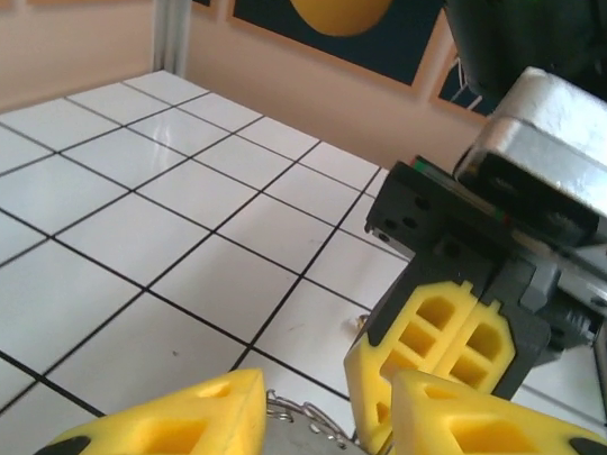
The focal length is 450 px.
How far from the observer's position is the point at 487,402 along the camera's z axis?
0.242ft

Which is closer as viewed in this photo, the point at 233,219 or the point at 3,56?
the point at 233,219

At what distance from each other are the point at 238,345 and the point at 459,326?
234 mm

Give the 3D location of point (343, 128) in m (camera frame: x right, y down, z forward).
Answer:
(0.064, -0.159, 0.714)

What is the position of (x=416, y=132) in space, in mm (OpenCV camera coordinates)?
(172, -145, 670)

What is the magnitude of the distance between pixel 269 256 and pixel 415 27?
39.9 centimetres

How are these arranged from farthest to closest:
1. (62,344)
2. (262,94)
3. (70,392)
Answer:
(262,94), (62,344), (70,392)

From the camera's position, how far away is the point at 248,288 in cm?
40.1

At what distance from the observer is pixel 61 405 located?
0.927ft

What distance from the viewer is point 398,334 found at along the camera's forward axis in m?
0.15

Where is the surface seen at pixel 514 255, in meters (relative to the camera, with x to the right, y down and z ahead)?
(0.074, 0.010, 0.153)

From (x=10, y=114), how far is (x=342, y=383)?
0.48m

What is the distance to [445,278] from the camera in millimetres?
152

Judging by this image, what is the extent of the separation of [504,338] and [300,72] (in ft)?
2.07

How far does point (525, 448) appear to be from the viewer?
6.4cm

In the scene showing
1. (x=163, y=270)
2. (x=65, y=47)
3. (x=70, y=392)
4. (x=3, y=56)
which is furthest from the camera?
(x=65, y=47)

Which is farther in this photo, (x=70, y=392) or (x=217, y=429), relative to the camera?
(x=70, y=392)

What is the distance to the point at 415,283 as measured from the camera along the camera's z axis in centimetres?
15.3

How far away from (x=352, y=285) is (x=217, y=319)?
139mm

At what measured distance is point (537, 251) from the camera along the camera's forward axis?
0.505 feet

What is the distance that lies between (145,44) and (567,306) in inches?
29.54

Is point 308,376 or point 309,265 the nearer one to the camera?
point 308,376

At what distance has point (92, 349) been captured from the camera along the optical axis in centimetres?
31.7
